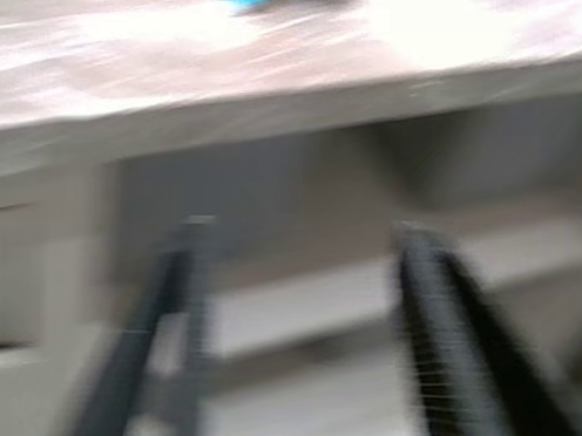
* **further back: the surface at (519, 66) or the surface at (574, 181):** surface at (574, 181)
* **distance from camera to the surface at (271, 367) (metres):** 1.285
* **camera-to-surface at (520, 135) distance (metres):** 0.951
* **distance between the surface at (520, 135) and the surface at (271, 367) (metres):** 0.577
* **measured depth of the surface at (228, 124) (metres):** 0.420
* **the surface at (454, 32) range from camera (metres):** 0.544
* **the surface at (352, 429) observed depth (metres):** 1.296
